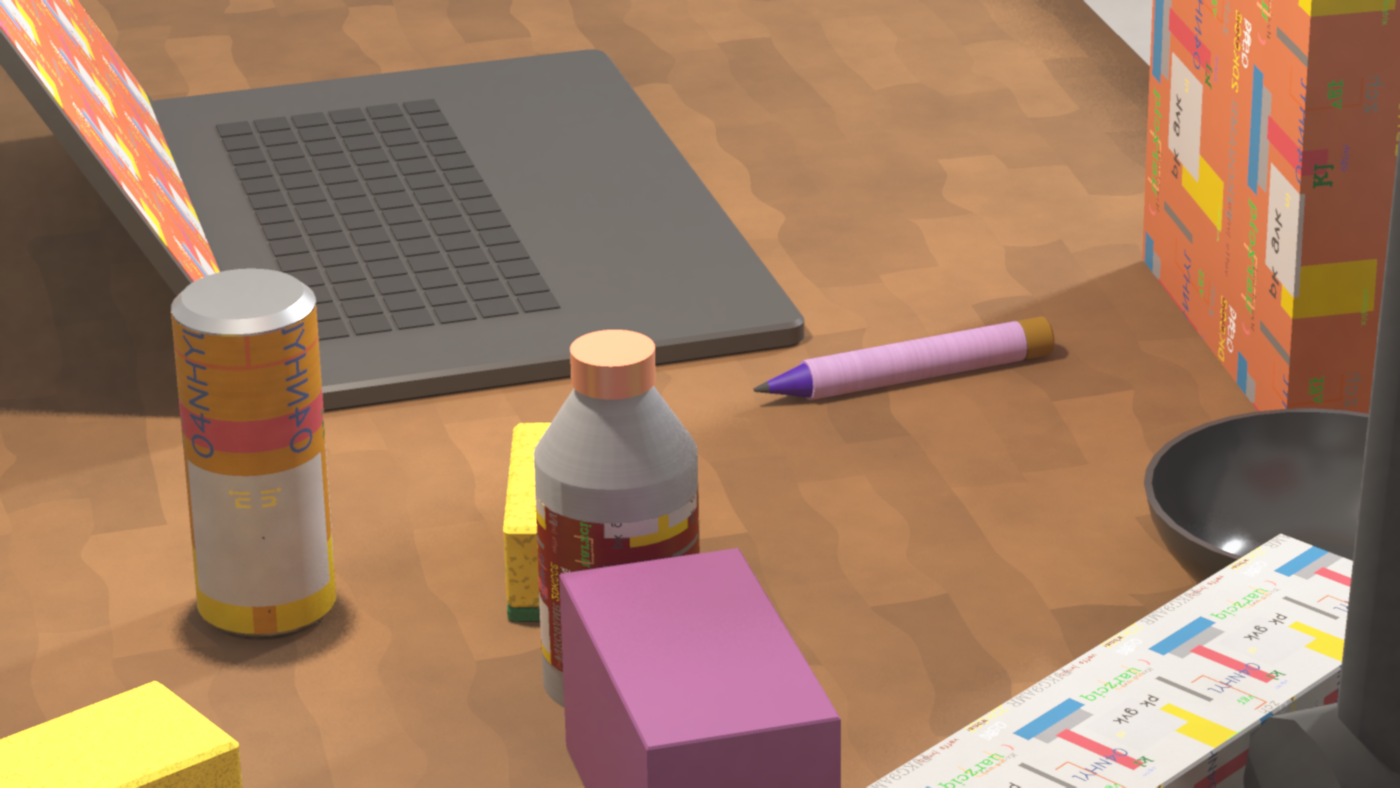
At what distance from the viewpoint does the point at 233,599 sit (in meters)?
1.377

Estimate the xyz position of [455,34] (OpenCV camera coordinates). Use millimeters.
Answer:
(-132, -193, 1969)

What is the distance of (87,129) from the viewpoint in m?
1.511

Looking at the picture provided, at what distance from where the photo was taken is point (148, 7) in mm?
2015

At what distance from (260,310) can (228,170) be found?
449 millimetres

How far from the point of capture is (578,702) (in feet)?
4.199

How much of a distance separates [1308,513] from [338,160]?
55.7 cm

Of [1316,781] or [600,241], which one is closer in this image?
[1316,781]

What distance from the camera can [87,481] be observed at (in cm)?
150.7

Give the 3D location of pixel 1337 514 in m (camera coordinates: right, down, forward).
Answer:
(0.251, 0.047, 1.442)

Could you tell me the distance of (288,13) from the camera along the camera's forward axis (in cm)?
200.3

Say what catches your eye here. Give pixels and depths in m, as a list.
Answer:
- marker (914, 360): 1.568 m
- can (254, 452): 1.348 m

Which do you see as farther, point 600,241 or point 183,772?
point 600,241

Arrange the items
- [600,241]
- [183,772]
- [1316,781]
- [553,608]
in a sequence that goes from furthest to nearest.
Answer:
1. [600,241]
2. [553,608]
3. [183,772]
4. [1316,781]

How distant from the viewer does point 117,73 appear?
5.815 ft

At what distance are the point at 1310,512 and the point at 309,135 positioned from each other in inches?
23.33

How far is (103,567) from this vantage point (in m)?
1.441

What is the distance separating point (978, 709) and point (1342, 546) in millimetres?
187
